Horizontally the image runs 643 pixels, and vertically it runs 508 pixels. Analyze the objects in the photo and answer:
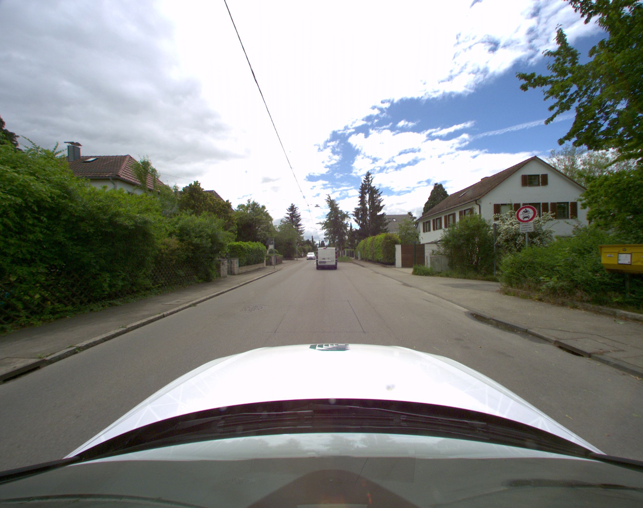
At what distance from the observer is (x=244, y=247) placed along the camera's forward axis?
17888mm

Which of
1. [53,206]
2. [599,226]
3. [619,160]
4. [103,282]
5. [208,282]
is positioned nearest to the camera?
[619,160]

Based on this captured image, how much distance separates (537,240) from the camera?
509 inches

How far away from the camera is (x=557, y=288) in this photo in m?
6.09

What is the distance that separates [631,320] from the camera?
449 centimetres

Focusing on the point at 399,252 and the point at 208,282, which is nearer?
the point at 208,282

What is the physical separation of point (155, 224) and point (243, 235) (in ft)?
85.7

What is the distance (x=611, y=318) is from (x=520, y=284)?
8.29 feet

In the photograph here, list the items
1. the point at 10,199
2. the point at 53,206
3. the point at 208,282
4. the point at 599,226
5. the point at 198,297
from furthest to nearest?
the point at 208,282, the point at 198,297, the point at 599,226, the point at 53,206, the point at 10,199

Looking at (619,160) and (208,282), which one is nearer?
(619,160)

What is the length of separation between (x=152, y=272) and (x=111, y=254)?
6.42 feet

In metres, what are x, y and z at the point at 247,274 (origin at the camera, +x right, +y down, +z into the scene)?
(-5.62, 1.55, 17.31)

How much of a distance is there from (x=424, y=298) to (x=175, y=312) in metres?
7.56

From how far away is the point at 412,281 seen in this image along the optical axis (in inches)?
477

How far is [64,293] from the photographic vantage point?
5948 mm

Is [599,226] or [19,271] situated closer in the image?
[19,271]

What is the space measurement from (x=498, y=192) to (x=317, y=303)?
21.1 metres

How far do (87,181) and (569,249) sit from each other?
13.1 m

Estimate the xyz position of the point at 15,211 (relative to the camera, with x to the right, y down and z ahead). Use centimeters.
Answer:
(-649, -85, 503)

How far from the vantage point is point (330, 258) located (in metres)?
20.4

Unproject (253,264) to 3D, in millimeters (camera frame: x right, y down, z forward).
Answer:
(-6368, 1027, 21255)

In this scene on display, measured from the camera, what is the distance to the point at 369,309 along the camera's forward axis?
6407 mm

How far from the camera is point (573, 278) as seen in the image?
553 cm
